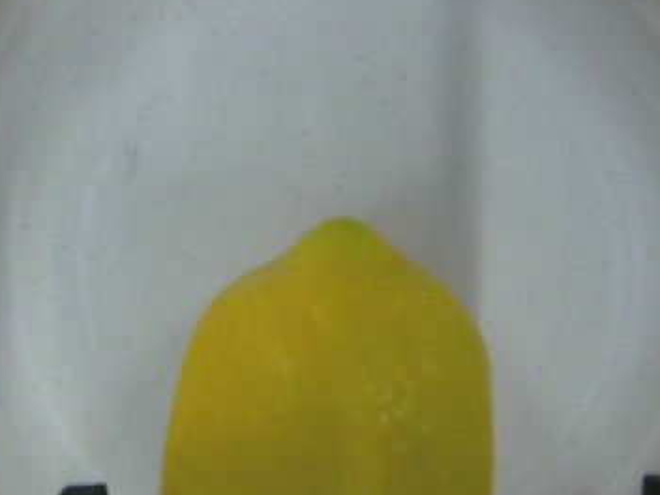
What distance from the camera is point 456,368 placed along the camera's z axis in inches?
5.79

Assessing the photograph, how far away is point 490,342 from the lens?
186 millimetres

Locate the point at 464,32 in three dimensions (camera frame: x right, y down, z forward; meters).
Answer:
(0.027, -0.043, 0.171)

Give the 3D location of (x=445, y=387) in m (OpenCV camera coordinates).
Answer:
(0.018, 0.022, 0.141)

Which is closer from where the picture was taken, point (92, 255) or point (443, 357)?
point (443, 357)

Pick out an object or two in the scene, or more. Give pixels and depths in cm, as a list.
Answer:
- lemon (332,428): 13.6 cm

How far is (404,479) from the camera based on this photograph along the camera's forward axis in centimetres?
13.7

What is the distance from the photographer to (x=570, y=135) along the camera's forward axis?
0.572 feet

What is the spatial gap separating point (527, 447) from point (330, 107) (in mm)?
83

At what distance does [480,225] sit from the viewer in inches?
7.11

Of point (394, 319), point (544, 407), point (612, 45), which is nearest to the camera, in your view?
point (394, 319)

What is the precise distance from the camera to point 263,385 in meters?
0.140

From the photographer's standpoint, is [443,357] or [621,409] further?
[621,409]

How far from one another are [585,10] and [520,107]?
22 millimetres

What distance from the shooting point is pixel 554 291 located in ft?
0.598

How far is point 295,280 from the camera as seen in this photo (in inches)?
5.84

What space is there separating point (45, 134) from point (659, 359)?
5.34 inches

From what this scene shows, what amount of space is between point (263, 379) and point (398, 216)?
5.6 cm
